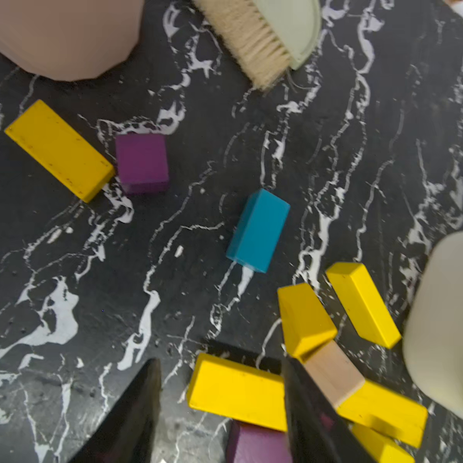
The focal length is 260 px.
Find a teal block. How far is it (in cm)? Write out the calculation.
Pixel: (258, 231)
Edge pixels: (244, 266), (274, 195)
Size in pixels = √((274 - 244)² + (266 - 195)²) = 77 px
Real size ≈ 5.1 cm
Distance from the camera = focal length · real size / size in pixels = 260 · 5.1 / 77 = 17.2 cm
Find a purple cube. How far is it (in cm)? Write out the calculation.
Pixel: (141, 162)
Edge pixels: (117, 165), (167, 161)
Size in pixels = √((167 - 117)² + (165 - 161)²) = 50 px
Real size ≈ 3.0 cm
Distance from the camera = focal length · real size / size in pixels = 260 · 3.0 / 50 = 15.6 cm
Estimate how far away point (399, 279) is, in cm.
23.4
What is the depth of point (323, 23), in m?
0.237
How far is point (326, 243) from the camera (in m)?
0.219
